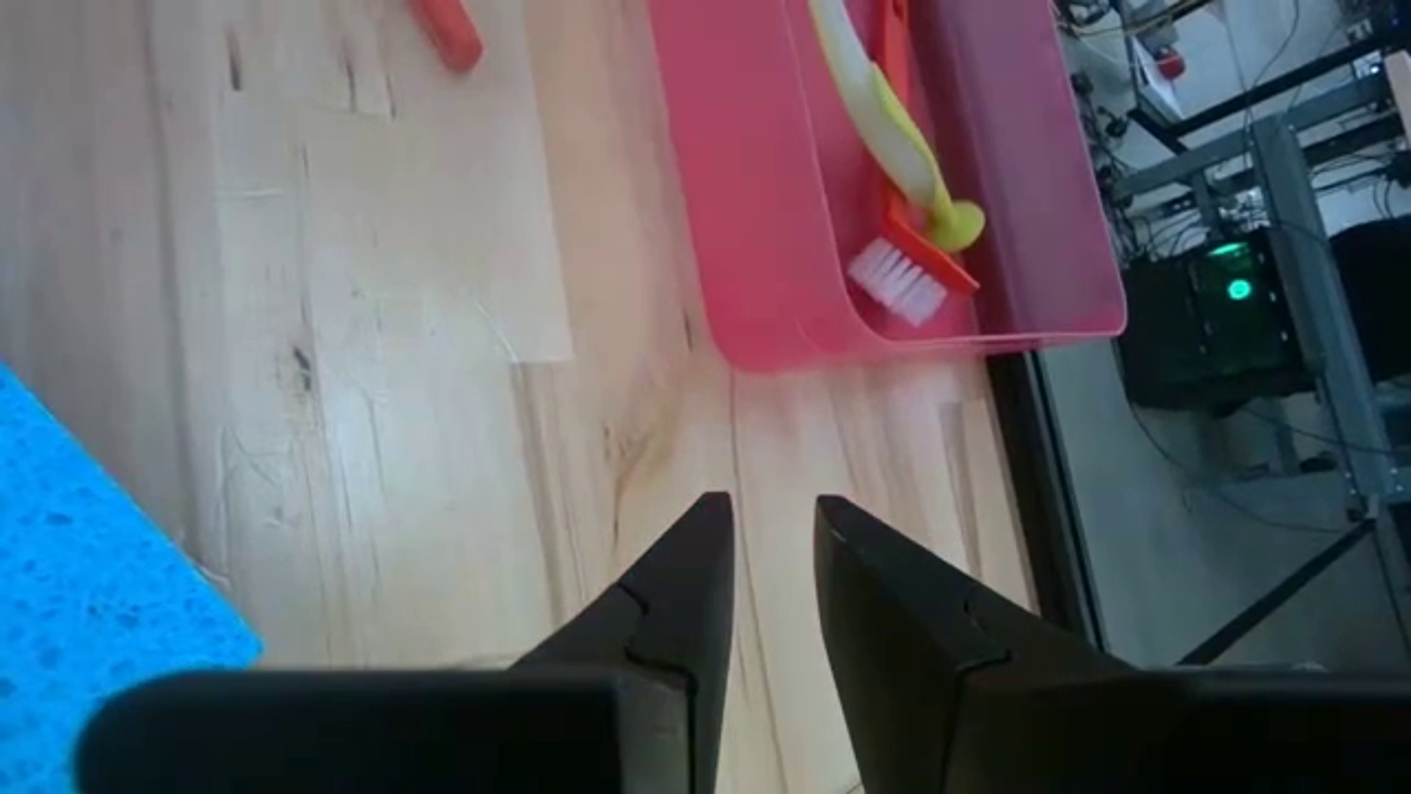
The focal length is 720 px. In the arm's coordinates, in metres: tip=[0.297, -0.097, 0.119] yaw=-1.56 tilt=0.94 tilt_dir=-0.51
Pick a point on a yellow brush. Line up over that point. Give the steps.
Yellow brush: at (887, 102)
Where the gripper would land: (516, 604)
Offset right in the image ~ 0.107 m
Offset up in the image ~ 0.193 m
Image right, in the arm's axes = (cos(yaw), sin(yaw)) = (cos(-1.56), sin(-1.56)) = (0.011, -1.000)
Image up, in the arm's axes = (-sin(yaw), cos(yaw)) = (1.000, 0.011)
Move = offset right * image right + offset up * image up = 0.107 * (0.011, -1.000) + 0.193 * (1.000, 0.011) = (0.194, -0.105) m
Goal = tip + move = (0.297, -0.097) + (0.194, -0.105) = (0.491, -0.202) m
Length of the move = sqrt(0.194**2 + (-0.105)**2) = 0.221 m
Lined up already (within 0.02 m)? 0.221 >= 0.02, so no
